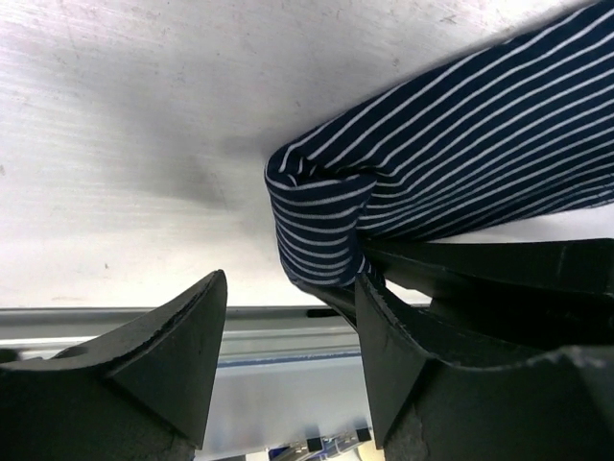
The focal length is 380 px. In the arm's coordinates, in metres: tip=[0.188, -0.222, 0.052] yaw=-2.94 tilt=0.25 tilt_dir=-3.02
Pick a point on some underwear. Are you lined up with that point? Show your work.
Underwear: pixel (317, 216)
Going straight down, the gripper lands at: (281, 234)
Offset right in the image ≈ 0.015 m
Offset up in the image ≈ 0.016 m
Image right, in the arm's axes = (cos(yaw), sin(yaw)) = (cos(-2.94), sin(-2.94)) = (-0.980, -0.200)
Image up, in the arm's axes = (-sin(yaw), cos(yaw)) = (0.200, -0.980)
Move = offset right * image right + offset up * image up = 0.015 * (-0.980, -0.200) + 0.016 * (0.200, -0.980) = (-0.011, -0.019) m
Target = tip + move = (0.188, -0.222) + (-0.011, -0.019) = (0.177, -0.241) m
Length of the move = sqrt((-0.011)^2 + (-0.019)^2) = 0.022 m
Lined up (within 0.02 m)? 0.022 >= 0.02, so no
